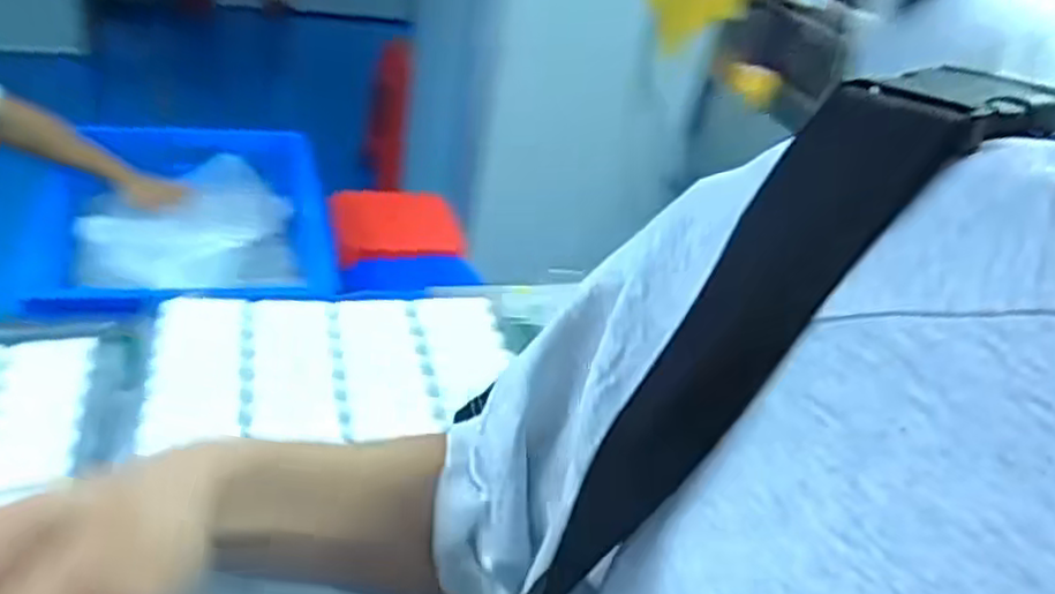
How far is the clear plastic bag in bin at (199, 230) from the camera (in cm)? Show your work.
Edges: (74, 224), (293, 213)
Physical size ~ 43.1 cm
Size in pixels = sqrt((293 - 74)**2 + (224 - 213)**2) = 219 px
Focal length ~ 810 px
Distance from the camera = focal length * physical size / size in pixels = 810 * 43.1 / 219 = 159.4 cm
